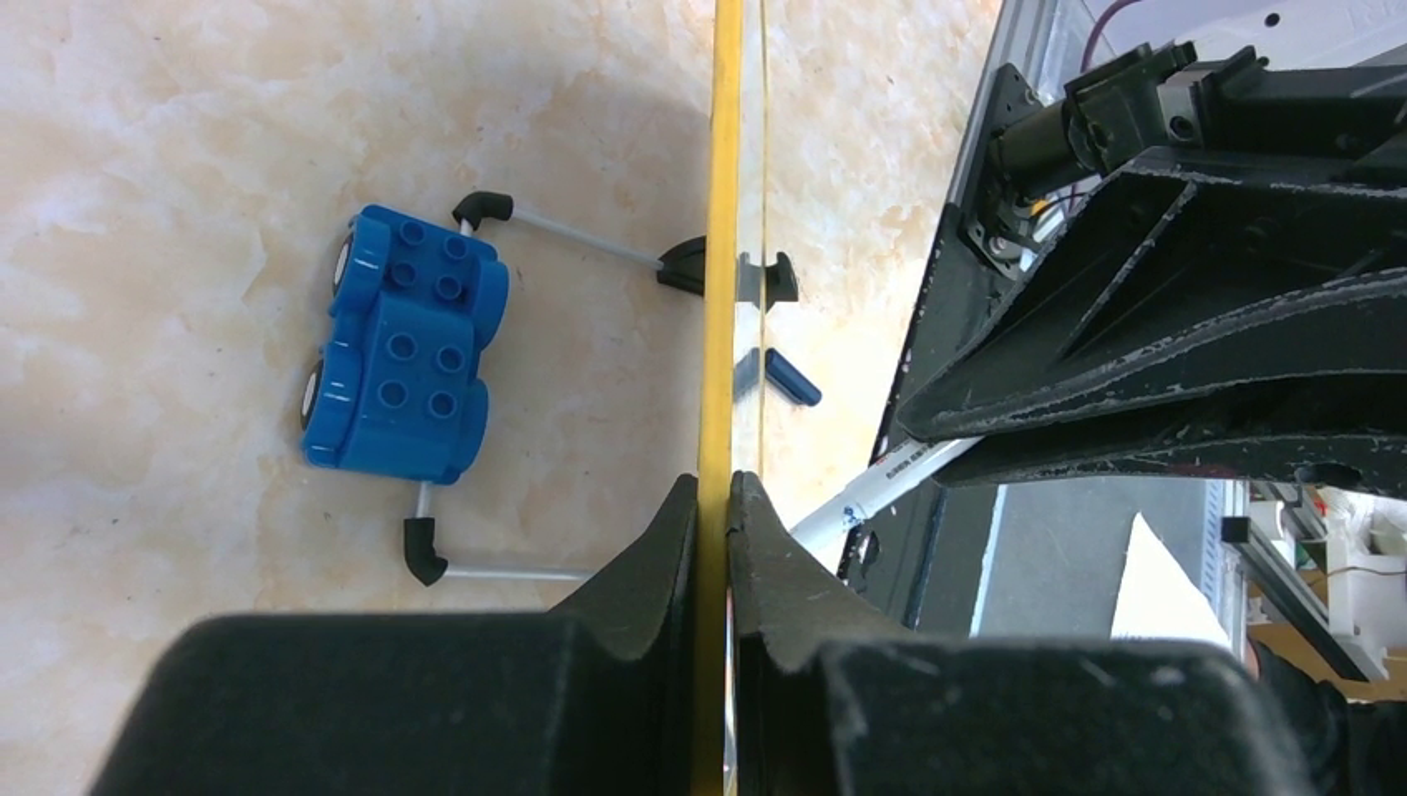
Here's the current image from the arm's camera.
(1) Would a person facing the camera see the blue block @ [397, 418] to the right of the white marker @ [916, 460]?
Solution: yes
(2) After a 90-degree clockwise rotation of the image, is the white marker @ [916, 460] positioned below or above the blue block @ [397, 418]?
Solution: below
